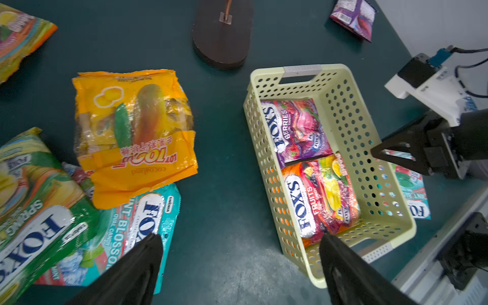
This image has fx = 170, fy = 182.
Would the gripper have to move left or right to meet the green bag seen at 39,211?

Left, judging by the image.

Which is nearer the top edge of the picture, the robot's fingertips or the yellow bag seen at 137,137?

The yellow bag seen at 137,137 is closer to the top edge than the robot's fingertips.

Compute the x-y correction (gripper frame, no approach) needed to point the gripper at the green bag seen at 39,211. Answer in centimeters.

Move the gripper 22.7cm left and 5.9cm down.

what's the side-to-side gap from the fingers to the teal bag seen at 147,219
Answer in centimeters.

It comes to 12.6cm left.

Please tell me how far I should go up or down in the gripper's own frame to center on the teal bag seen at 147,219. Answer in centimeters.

The gripper should go 9.7cm down.

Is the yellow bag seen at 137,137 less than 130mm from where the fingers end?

no

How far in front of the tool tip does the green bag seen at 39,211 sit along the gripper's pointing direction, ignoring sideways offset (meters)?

Looks like 0.078m.

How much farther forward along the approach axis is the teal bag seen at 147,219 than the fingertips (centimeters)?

Roughly 10.3cm ahead of the tips.

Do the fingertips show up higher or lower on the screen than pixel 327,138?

In the shot, the fingertips appear lower than pixel 327,138.

